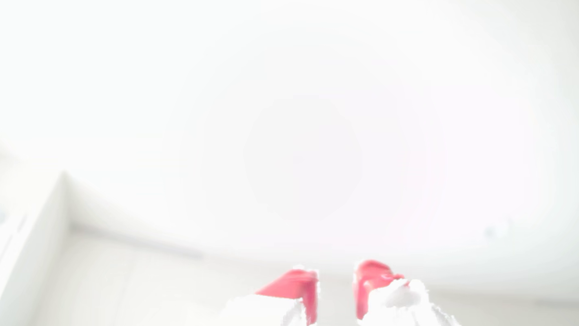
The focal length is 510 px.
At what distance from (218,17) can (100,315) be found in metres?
1.726

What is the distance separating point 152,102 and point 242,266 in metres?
1.151

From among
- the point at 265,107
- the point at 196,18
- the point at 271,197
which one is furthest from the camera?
the point at 271,197

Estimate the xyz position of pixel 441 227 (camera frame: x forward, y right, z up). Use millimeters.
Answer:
(2600, 814, -347)

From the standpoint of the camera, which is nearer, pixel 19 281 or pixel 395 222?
pixel 19 281

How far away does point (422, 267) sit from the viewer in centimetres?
279.4

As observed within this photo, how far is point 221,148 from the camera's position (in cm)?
245.8

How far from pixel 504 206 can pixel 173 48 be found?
1.840m

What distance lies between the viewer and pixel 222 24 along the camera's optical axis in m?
2.079

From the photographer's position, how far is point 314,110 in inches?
89.62

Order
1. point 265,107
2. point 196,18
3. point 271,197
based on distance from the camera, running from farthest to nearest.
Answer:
point 271,197 → point 265,107 → point 196,18

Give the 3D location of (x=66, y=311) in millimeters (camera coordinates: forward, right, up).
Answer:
(2497, -1289, -837)

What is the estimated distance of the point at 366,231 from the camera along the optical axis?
2.669 m

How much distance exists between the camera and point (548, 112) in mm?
2110

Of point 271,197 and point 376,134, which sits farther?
point 271,197

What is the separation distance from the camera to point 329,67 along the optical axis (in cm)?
214.7

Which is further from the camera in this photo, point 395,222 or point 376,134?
point 395,222

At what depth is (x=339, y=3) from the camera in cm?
196.6

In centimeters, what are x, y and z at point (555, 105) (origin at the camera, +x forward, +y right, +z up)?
(208.2, 125.2, 28.2)

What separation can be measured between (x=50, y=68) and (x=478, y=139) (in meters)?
2.168

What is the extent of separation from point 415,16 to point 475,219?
1.180 meters

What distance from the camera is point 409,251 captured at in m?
2.725

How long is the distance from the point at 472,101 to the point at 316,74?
2.358 ft
